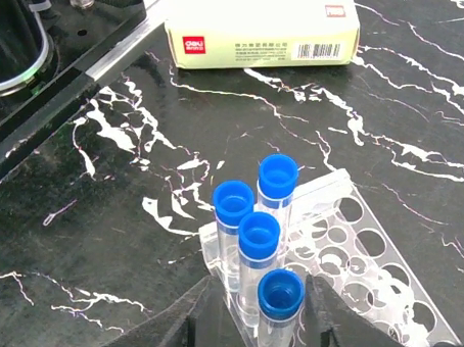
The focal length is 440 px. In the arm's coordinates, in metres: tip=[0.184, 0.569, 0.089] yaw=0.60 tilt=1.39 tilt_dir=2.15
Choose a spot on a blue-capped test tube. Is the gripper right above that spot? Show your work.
Blue-capped test tube: pixel (233, 198)
Spot straight below the gripper: (260, 285)
Error right in the picture ≈ -0.010 m
Error up in the picture ≈ 0.019 m
Picture right, in the arm's axes = (cos(yaw), sin(yaw)) = (cos(0.60), sin(0.60)) = (0.825, 0.565)
Picture up, in the arm's axes = (-sin(yaw), cos(yaw)) = (-0.565, 0.825)
Move = error right × picture right + error up × picture up = -0.010 × (0.825, 0.565) + 0.019 × (-0.565, 0.825) = (-0.019, 0.010) m
Target = tip + move = (0.184, 0.569) + (-0.019, 0.010) = (0.165, 0.579) m
Distance to move = √((-0.019)² + 0.010²) = 0.021 m
Lined up (within 0.02 m)? 0.021 ≥ 0.02, so no
